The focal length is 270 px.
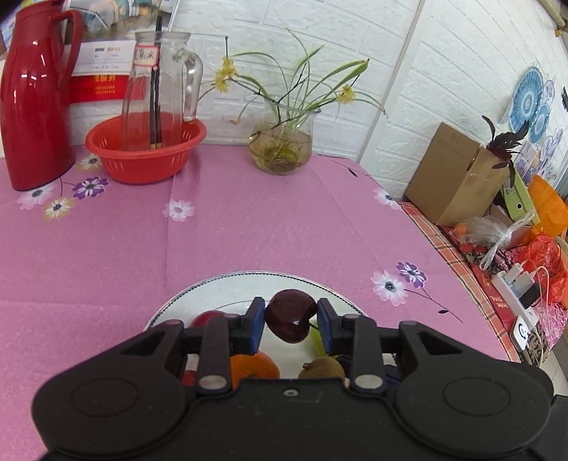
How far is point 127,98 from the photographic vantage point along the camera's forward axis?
0.264 meters

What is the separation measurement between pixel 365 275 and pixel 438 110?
21.23 inches

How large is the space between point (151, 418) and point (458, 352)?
0.293 ft

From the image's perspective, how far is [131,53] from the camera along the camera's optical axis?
10.68 inches

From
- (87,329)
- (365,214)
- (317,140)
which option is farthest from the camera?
(317,140)

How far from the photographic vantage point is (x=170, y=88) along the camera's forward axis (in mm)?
278

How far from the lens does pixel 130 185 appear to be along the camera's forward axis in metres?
0.310

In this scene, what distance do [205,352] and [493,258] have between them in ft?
2.611

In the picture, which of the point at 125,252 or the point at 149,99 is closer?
the point at 125,252

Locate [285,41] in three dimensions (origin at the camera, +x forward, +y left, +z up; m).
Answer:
(0.358, 0.010, 0.347)

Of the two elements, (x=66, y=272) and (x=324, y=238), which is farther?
(x=324, y=238)

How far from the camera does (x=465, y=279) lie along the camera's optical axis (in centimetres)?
49.3

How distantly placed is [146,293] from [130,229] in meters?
0.091

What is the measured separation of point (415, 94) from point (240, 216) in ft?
1.649

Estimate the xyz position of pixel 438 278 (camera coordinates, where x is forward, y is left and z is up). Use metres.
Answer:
(0.339, -0.214, -0.051)

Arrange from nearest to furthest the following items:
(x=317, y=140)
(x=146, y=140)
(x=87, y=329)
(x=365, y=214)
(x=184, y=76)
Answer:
(x=87, y=329), (x=184, y=76), (x=146, y=140), (x=365, y=214), (x=317, y=140)

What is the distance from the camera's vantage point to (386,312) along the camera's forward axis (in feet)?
0.884

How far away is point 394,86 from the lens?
1.525 feet

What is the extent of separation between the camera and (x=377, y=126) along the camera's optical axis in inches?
20.94

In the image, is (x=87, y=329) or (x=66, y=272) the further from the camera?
(x=66, y=272)

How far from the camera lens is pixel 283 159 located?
401 mm

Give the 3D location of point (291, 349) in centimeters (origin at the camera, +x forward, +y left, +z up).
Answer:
(20.4, 0.0, -8.7)

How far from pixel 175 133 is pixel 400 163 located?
1.824 ft
